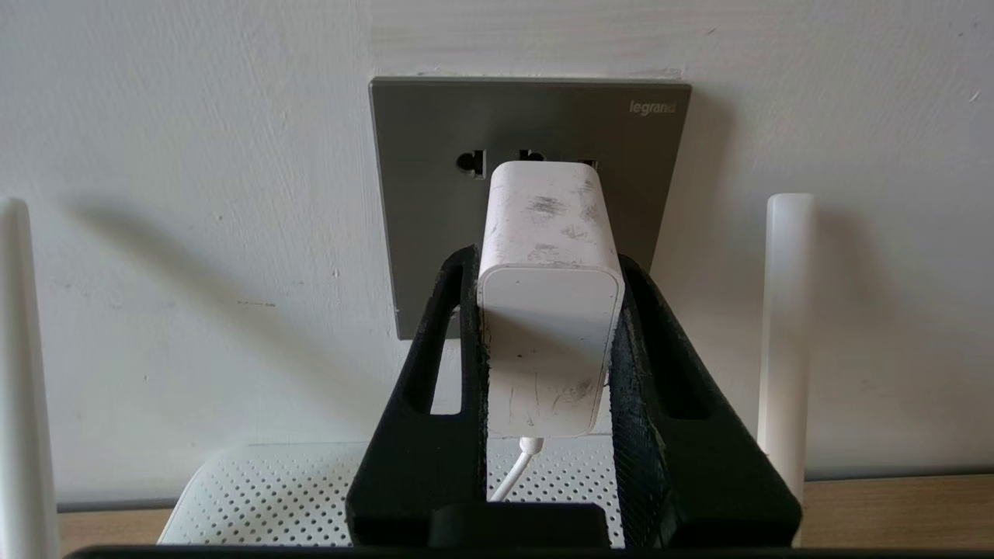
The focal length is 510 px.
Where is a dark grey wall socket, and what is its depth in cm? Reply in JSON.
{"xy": [434, 193], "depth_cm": 15.1}
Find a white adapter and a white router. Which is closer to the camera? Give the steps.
White adapter: at (547, 310), depth ~ 10.4 cm
White router: at (271, 496), depth ~ 19.3 cm
Compare the depths: 10.4 < 19.3
Closer to the camera: white adapter
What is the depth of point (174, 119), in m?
0.143
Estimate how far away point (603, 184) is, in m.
0.154
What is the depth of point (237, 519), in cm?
18.6
